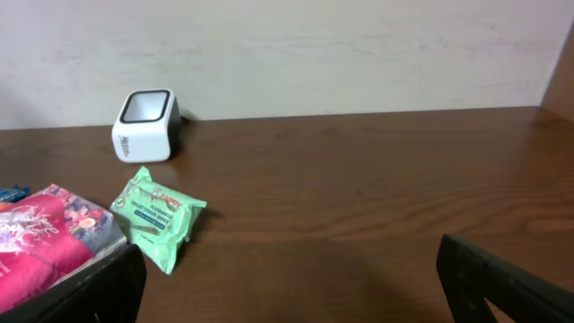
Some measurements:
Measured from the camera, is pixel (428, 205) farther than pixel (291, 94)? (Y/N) N
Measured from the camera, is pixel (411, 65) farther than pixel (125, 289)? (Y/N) Y
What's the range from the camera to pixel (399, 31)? about 527 millimeters
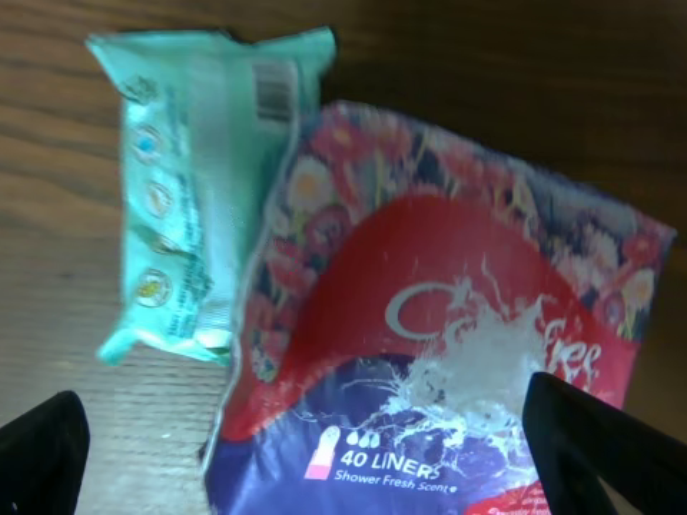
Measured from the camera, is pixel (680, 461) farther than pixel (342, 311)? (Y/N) N
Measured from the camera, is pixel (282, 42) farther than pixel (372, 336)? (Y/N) Y
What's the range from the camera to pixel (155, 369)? about 181 millimeters
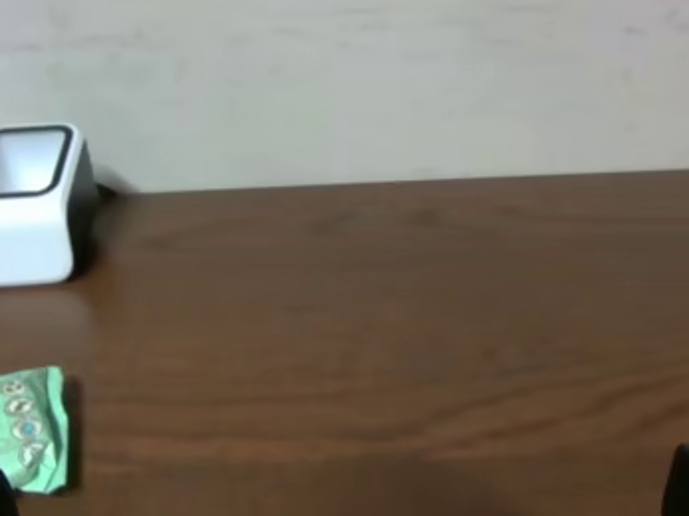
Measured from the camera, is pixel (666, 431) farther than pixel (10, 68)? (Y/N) N
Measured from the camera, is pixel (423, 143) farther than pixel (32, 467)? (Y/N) Y
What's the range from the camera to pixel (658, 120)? about 595 millimeters
